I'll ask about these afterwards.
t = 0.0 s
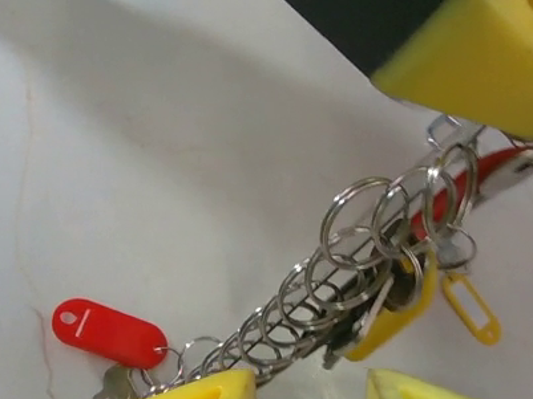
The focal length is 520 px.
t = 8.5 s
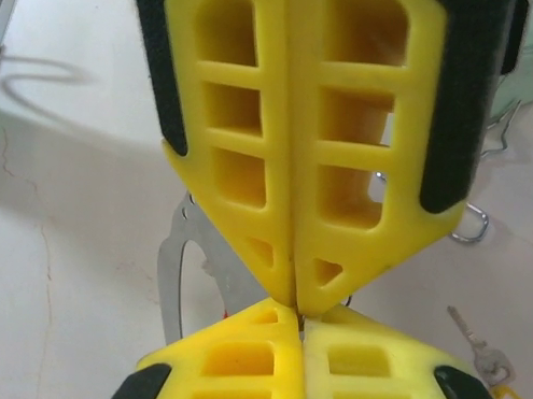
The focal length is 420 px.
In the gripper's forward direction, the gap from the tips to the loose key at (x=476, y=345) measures 119 mm.
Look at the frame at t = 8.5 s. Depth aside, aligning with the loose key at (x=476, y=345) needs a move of 112 mm to the right and 148 mm down.
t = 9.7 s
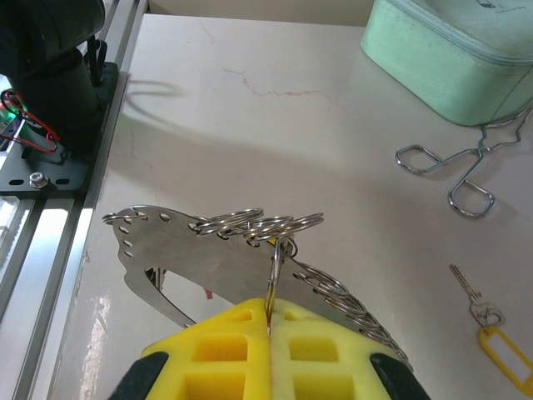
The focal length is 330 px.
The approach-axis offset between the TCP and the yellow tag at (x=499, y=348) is 91 mm.
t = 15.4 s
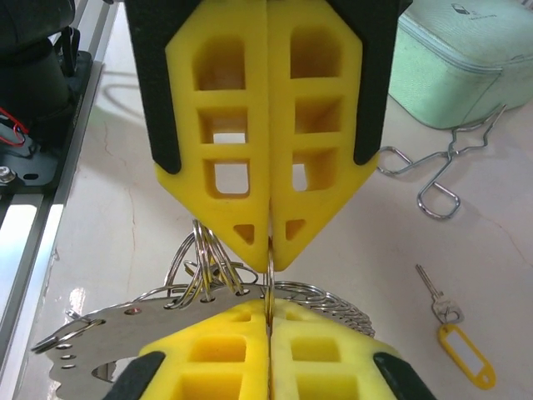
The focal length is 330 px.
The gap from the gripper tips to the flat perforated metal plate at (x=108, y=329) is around 52 mm.
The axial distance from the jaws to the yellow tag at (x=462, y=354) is 97 mm.
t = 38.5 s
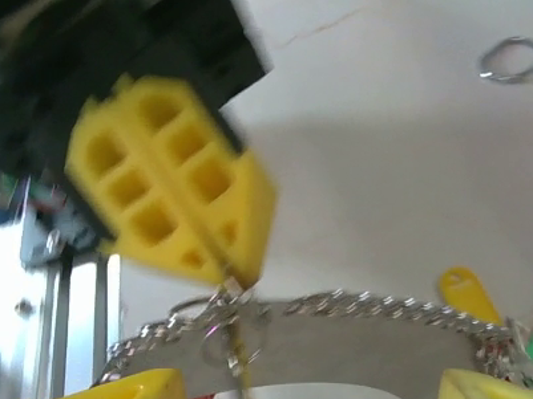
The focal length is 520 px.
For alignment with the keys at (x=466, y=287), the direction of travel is right.
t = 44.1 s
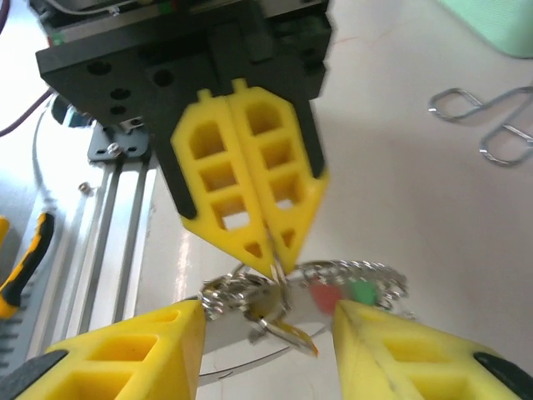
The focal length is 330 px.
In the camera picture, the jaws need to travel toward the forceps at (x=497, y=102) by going up.
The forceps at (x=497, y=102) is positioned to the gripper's right.
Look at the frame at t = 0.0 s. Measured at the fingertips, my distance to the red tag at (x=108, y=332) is 143 mm.
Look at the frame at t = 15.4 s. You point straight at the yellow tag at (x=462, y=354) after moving 145 mm to the right and 139 mm down.
